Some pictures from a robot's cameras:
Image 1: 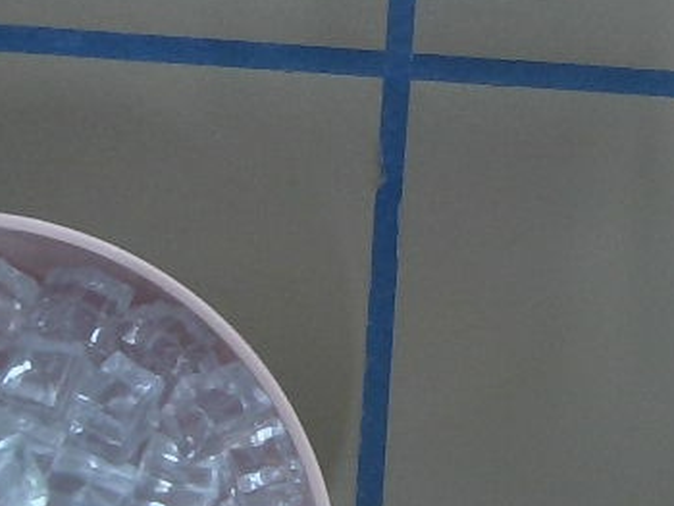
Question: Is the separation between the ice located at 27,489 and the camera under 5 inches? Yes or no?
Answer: no

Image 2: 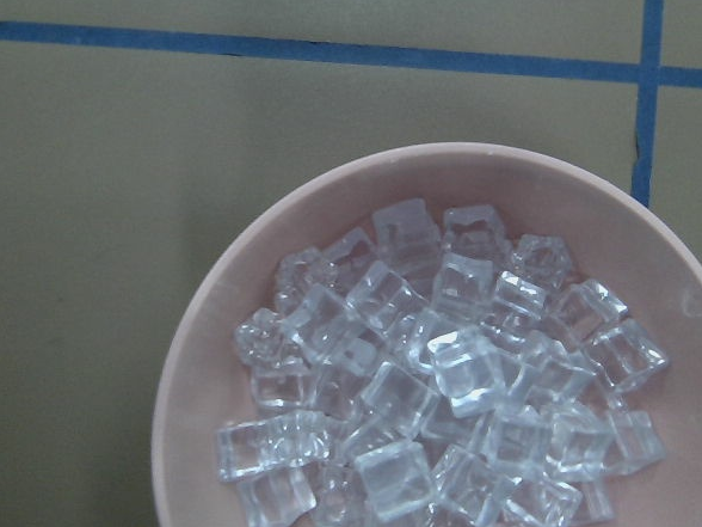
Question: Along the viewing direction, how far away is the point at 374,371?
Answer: 8.9 inches

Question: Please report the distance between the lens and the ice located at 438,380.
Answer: 8.4 inches

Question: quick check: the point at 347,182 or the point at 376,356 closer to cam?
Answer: the point at 347,182

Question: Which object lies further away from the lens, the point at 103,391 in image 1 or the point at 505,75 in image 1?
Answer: the point at 505,75 in image 1

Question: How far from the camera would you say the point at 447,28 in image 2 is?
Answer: 11.0 inches

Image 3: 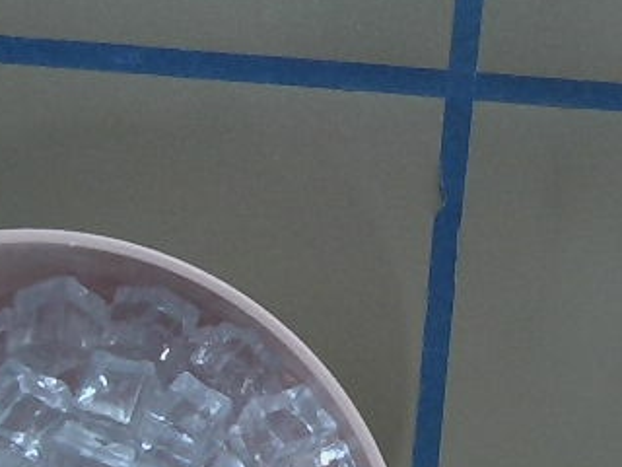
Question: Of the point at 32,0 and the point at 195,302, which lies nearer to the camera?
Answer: the point at 195,302

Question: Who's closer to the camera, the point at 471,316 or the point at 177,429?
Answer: the point at 177,429

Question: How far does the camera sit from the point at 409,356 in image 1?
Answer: 13.1 inches

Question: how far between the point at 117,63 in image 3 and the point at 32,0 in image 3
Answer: 1.5 inches

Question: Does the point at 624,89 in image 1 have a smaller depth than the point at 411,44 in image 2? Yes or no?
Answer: no

